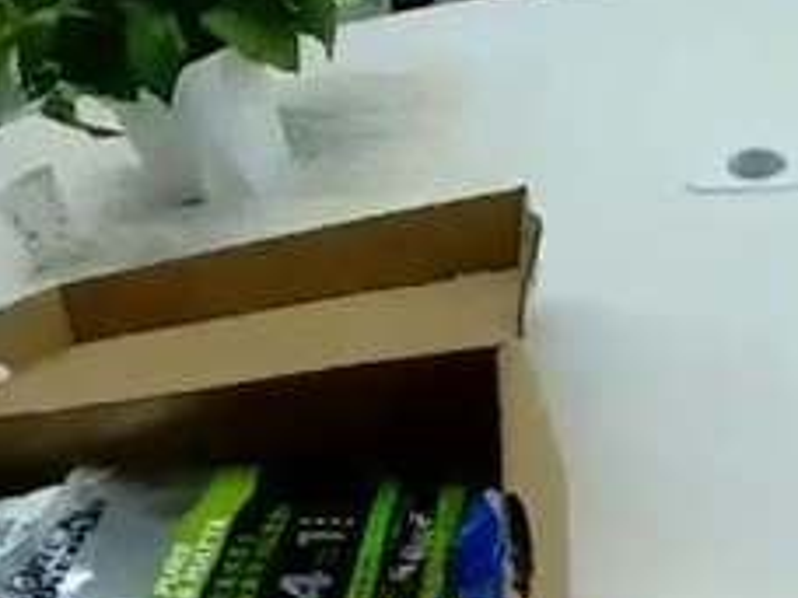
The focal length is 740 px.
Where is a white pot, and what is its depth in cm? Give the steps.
Position in the image: (211, 148)
Edge pixels: (149, 172), (274, 110)
Size in the image = sqrt((274 - 149)^2 + (172 - 110)^2) = 140 px
Actual size ≈ 13.0 cm
Depth = focal length * actual size / size in the image = 740 * 13.0 / 140 = 68.7 cm
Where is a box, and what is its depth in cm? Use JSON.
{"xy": [320, 375], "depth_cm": 24.4}
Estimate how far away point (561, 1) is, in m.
0.925
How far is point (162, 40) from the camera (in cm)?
48.9
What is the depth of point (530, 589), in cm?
17.1
